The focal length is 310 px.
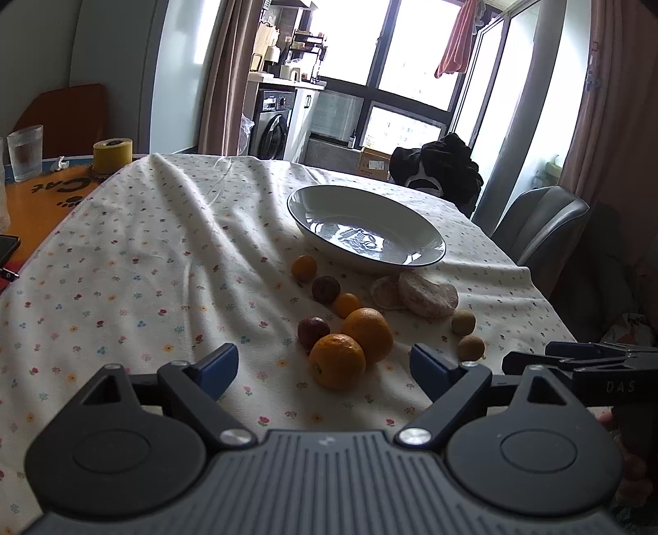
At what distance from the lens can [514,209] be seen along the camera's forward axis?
1.178 m

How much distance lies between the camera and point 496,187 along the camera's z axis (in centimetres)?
125.4

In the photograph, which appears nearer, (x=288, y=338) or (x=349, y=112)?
(x=288, y=338)

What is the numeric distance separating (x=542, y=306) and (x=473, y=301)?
6.23 inches

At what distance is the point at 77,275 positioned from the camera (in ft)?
0.724

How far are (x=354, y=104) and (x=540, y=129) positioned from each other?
6.527 feet

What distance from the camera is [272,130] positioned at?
1794mm

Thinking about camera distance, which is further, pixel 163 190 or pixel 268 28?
pixel 268 28

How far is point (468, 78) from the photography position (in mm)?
2060

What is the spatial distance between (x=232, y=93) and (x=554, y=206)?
1453 millimetres

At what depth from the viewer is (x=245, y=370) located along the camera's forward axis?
0.658ft

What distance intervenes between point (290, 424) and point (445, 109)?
2.988 m

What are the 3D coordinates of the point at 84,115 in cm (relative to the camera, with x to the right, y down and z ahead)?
(-82.2, -54.5, 69.3)

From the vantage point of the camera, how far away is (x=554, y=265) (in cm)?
108.3

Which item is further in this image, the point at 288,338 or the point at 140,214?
the point at 140,214

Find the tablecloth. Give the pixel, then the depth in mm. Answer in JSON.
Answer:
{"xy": [144, 267], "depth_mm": 257}

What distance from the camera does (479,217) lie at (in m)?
1.361

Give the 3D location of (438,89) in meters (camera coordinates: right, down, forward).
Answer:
(1.053, -1.704, 2.317)
